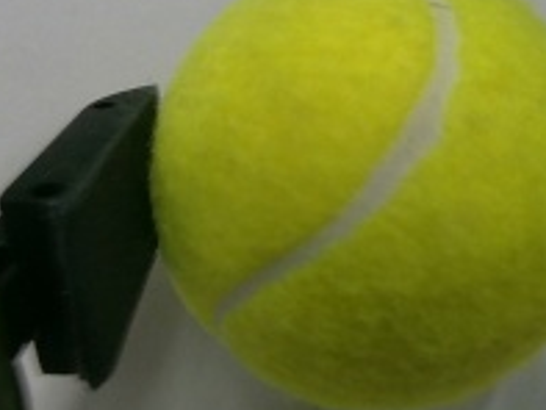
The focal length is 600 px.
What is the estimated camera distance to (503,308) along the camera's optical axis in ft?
0.232

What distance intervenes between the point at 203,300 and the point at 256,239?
0.014m

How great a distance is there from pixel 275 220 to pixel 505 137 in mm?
29

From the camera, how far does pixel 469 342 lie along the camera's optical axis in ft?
0.235

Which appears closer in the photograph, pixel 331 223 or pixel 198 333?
pixel 331 223

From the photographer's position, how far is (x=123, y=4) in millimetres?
140

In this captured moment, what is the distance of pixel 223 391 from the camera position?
11.0cm

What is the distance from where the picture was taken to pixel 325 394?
0.079 m

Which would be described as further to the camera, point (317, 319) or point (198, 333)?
point (198, 333)

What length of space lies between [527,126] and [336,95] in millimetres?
23

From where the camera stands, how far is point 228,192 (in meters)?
0.075

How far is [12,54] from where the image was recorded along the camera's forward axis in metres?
0.131

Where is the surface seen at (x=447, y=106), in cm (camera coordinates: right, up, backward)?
(2.0, 1.1, -6.7)

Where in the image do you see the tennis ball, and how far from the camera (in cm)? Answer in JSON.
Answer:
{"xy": [381, 181], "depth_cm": 6.7}

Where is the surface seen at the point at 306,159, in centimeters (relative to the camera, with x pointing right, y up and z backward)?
(0.4, 0.5, -6.9)

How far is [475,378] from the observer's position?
7.6 cm
